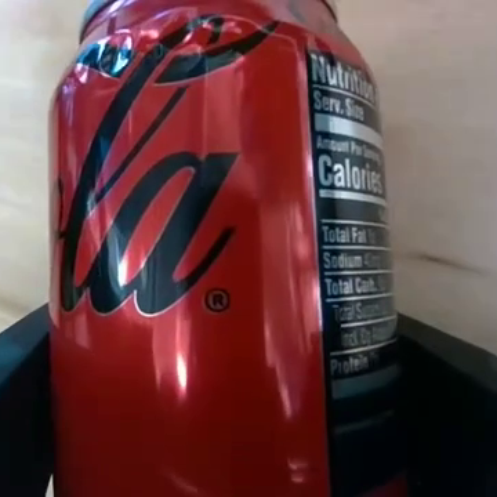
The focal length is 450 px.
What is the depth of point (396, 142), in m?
0.10
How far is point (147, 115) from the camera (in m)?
0.06
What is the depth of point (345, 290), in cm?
6.2
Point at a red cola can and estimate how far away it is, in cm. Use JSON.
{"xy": [224, 365], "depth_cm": 5.8}
